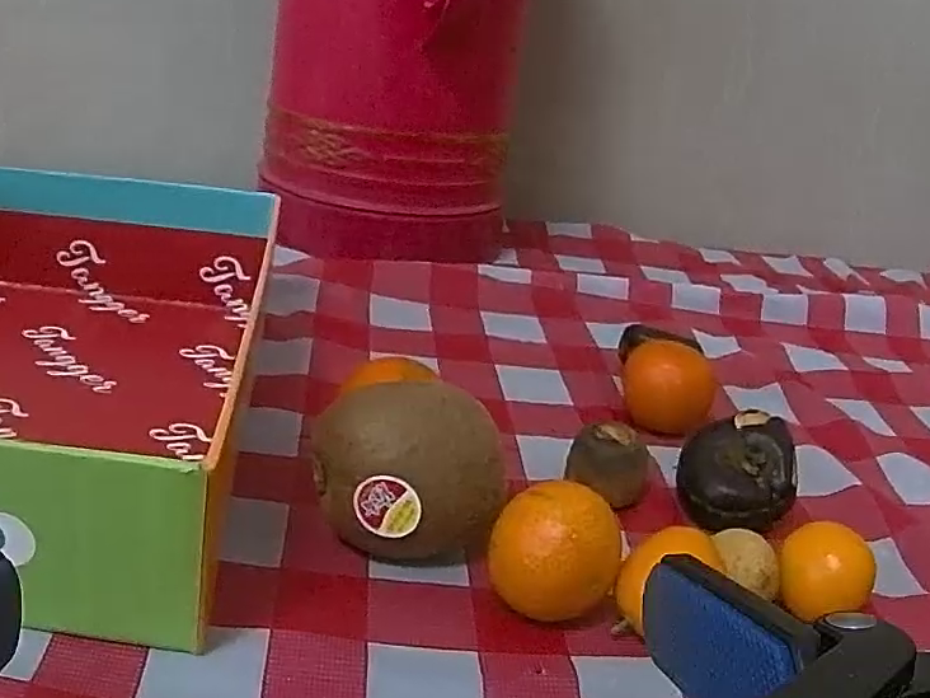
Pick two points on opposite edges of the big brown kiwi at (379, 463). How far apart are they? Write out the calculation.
Actual size: about 5.8 cm
Opposite edges: (311, 463), (506, 463)
Size in the image = 506 - 311 = 195 px
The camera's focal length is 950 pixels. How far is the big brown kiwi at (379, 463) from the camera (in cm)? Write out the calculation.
Depth = focal length * actual size / size in the image = 950 * 5.8 / 195 = 28.3 cm
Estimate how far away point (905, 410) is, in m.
0.418
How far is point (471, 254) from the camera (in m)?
0.537
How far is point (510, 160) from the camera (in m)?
0.653
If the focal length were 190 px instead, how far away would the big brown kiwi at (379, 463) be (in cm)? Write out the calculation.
Depth = focal length * actual size / size in the image = 190 * 5.8 / 195 = 5.7 cm
